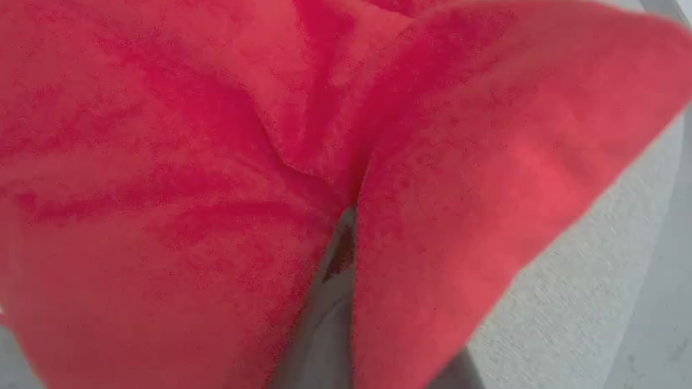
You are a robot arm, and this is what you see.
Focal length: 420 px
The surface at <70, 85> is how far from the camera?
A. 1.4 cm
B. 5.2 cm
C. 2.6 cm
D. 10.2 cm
D.

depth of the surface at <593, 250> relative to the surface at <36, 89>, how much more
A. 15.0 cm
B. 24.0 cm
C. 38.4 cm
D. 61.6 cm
A.

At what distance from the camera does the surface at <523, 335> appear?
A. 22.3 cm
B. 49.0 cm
A.

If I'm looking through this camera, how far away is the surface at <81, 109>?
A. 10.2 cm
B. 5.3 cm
A.

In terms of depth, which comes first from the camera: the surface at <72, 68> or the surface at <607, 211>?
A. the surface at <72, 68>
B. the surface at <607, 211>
A.

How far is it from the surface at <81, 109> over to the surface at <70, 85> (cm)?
0.6 cm

